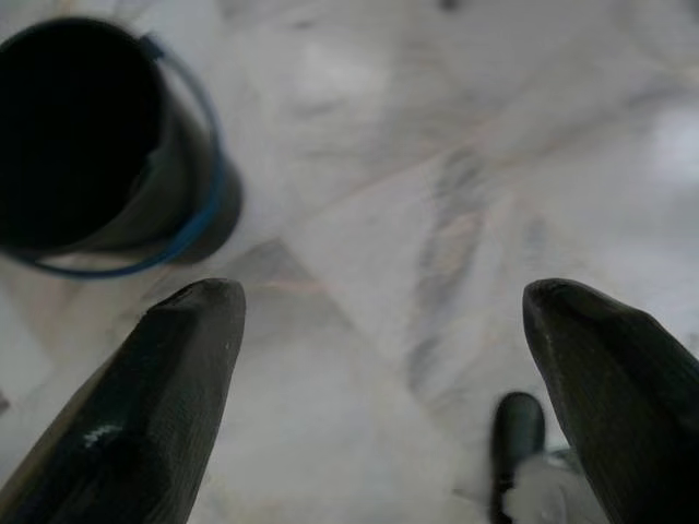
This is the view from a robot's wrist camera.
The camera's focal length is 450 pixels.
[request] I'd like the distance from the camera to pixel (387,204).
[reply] Roughly 706 mm.
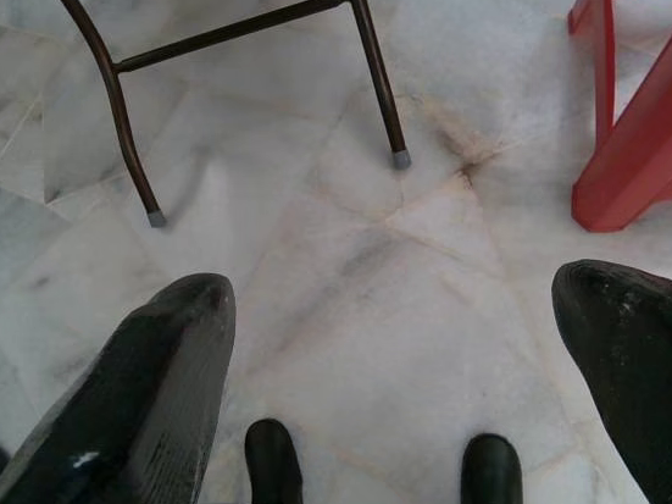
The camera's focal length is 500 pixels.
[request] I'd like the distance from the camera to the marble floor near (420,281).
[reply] Roughly 679 mm.
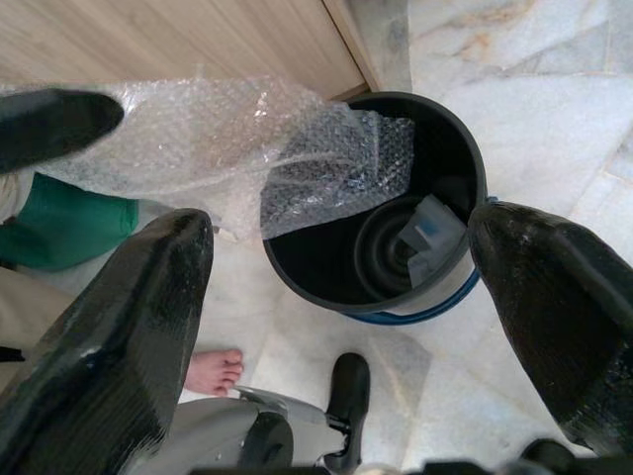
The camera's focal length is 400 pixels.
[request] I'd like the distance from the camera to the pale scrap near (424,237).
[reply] Roughly 704 mm.
